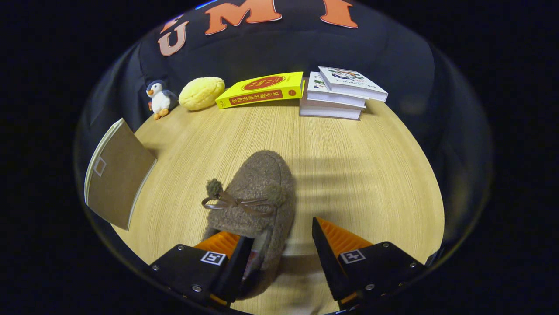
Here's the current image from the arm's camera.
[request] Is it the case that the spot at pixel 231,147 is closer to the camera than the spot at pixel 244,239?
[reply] no
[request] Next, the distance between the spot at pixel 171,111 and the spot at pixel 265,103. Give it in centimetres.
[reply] approx. 47.6 cm
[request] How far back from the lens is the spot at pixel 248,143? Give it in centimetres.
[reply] approx. 28.6 cm
